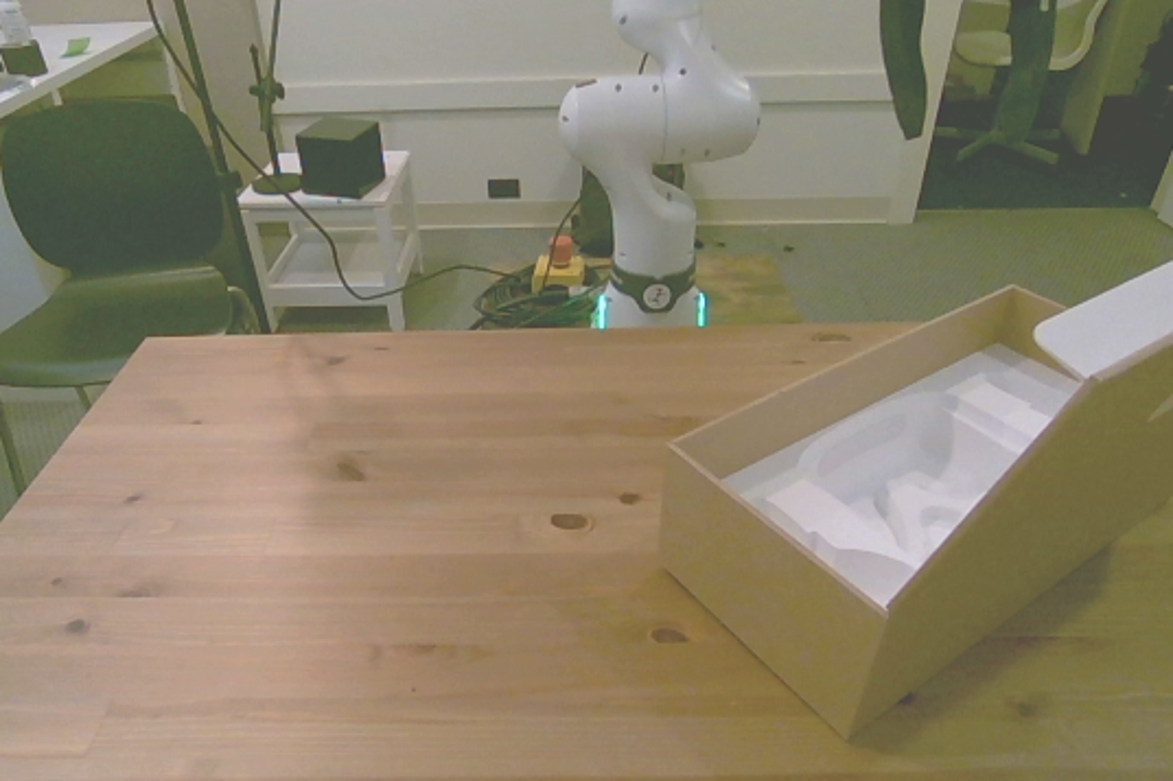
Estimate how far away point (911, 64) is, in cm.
57.0
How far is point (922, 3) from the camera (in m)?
0.57
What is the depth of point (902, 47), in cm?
57.4
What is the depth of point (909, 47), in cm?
56.8
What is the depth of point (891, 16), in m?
0.58
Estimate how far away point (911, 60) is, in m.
0.57
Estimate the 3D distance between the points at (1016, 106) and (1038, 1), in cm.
7.0
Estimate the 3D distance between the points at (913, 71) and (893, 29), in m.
0.03
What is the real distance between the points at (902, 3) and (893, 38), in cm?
2.3
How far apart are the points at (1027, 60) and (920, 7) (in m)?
0.09
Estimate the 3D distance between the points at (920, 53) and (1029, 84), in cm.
9.2
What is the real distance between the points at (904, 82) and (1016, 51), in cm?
9.7
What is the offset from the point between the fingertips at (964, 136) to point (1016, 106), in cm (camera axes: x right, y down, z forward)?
3.9, -2.3, 0.5
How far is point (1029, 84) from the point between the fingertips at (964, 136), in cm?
5.7
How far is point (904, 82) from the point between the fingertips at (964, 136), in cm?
6.2
